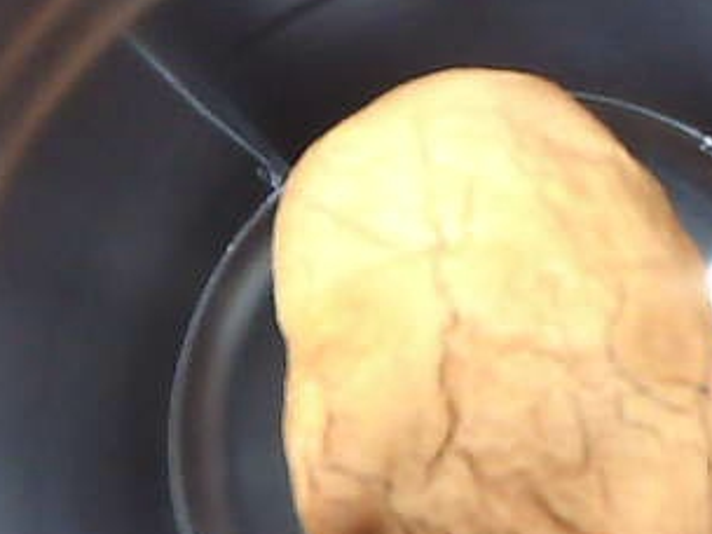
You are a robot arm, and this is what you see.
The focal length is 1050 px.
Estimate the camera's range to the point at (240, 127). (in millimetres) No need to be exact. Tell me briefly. The camera is 157 millimetres from the point at (240, 127).
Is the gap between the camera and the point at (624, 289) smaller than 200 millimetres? yep
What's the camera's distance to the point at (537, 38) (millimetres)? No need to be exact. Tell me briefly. About 153 millimetres from the camera.
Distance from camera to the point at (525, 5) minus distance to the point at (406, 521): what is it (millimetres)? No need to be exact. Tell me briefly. The gap is 51 millimetres.
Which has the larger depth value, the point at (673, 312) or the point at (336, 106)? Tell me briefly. Farther: the point at (336, 106)
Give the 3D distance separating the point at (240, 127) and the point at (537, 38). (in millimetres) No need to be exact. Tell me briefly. It's about 44 millimetres.
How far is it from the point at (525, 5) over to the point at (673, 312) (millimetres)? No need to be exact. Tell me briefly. Roughly 64 millimetres.
